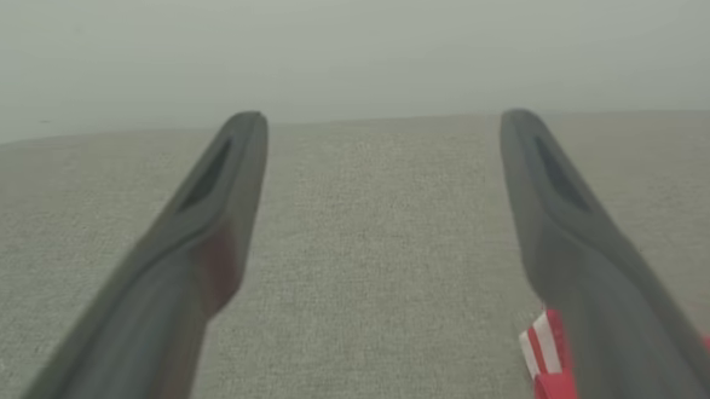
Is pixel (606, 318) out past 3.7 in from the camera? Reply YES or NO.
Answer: NO
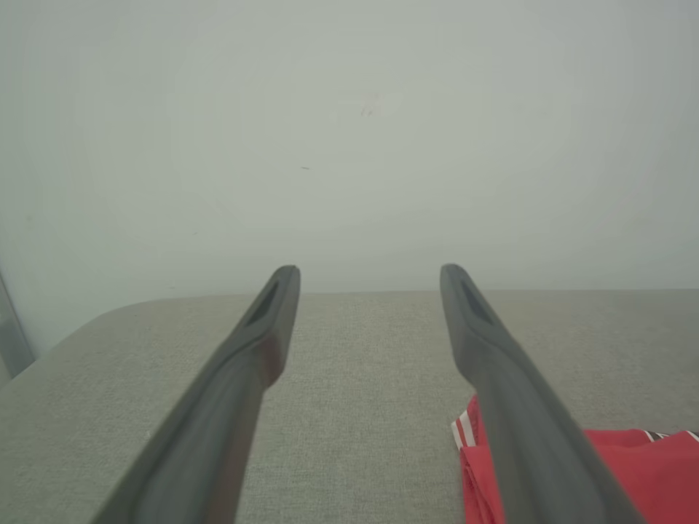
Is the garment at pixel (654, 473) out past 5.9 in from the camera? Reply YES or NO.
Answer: YES
